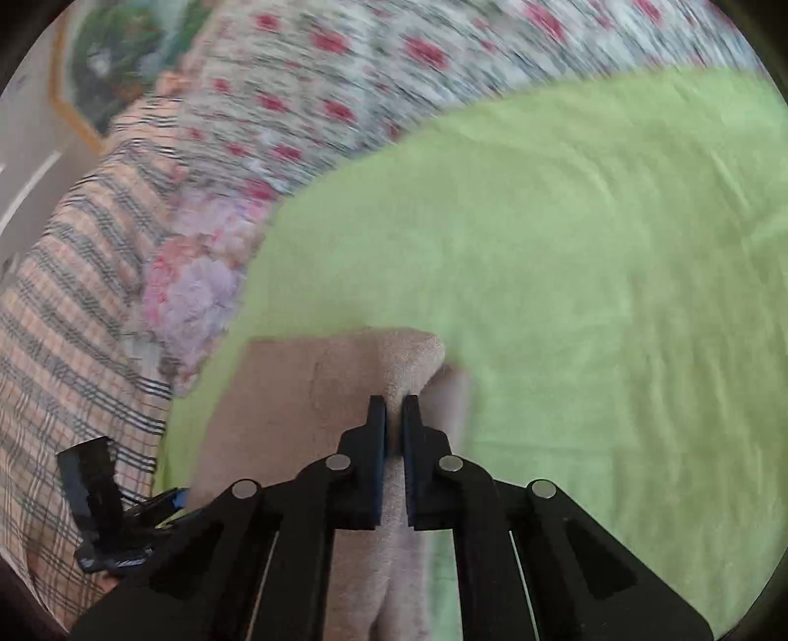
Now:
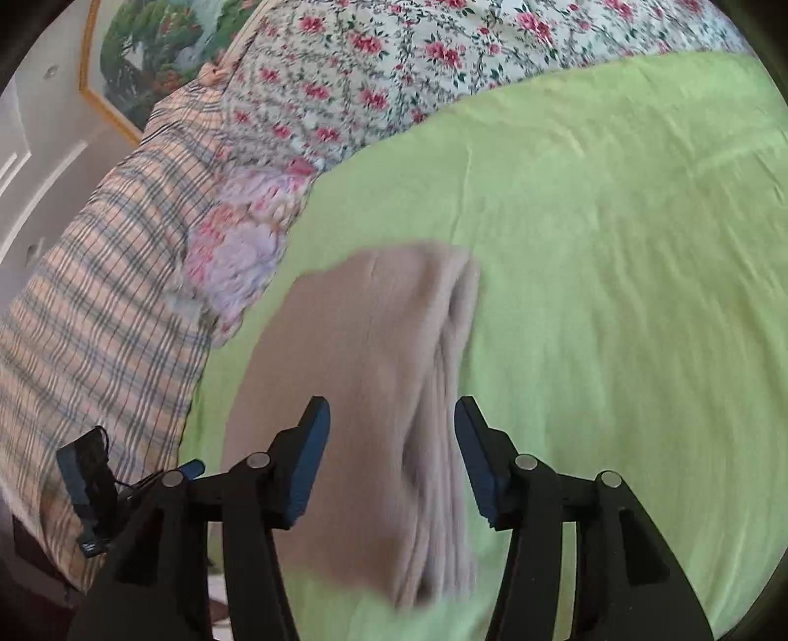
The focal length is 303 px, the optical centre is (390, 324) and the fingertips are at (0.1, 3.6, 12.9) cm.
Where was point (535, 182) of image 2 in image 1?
[546, 231]
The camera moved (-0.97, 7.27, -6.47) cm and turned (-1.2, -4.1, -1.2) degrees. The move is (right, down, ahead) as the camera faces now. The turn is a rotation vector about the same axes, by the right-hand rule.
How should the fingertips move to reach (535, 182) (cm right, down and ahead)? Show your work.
In image 1: (546, 231)
Lens distortion: too large to triangulate
Estimated depth ≈ 25.6 cm
Right of the camera ≈ 14.6 cm
Down from the camera ≈ -14.3 cm
From the fingertips = (right, down, depth) − fingertips = (14.6, -14.3, 25.6) − (0.1, 3.6, 12.9) = (14.5, -17.9, 12.7) cm
Is that point where the fingertips would close? no
